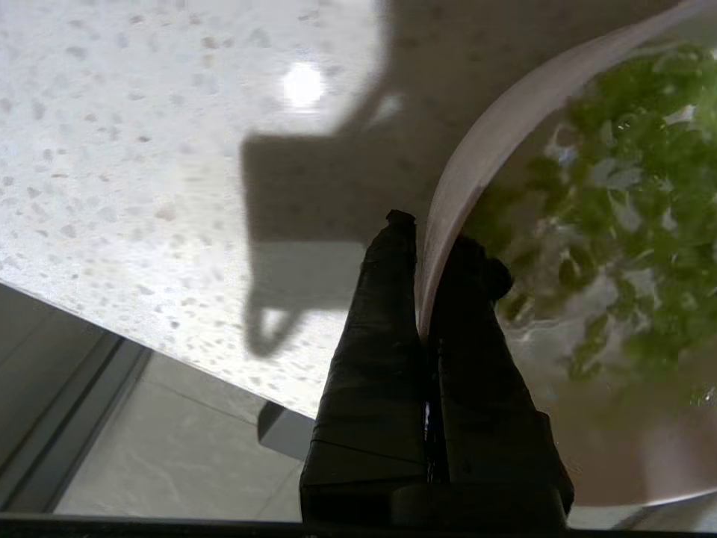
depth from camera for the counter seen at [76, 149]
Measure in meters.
It's roughly 0.130 m from the lens.
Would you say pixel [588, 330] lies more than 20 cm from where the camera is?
no
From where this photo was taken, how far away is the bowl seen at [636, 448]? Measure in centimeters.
Roughly 15.6 cm from the viewpoint.
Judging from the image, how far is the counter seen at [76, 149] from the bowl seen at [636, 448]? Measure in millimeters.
My estimate is 190 mm.
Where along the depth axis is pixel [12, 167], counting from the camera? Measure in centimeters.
Its depth is about 13.3 cm.
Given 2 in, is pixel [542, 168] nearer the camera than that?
no
